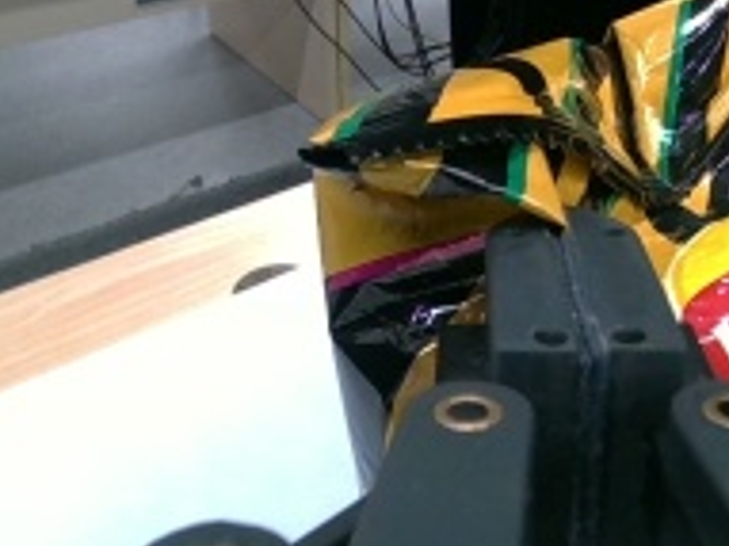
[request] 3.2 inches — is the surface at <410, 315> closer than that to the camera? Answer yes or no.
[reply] no
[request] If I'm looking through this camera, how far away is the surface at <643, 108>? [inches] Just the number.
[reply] 5.9
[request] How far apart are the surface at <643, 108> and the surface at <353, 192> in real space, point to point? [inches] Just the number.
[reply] 2.4
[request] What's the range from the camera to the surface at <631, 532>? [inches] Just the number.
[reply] 3.2
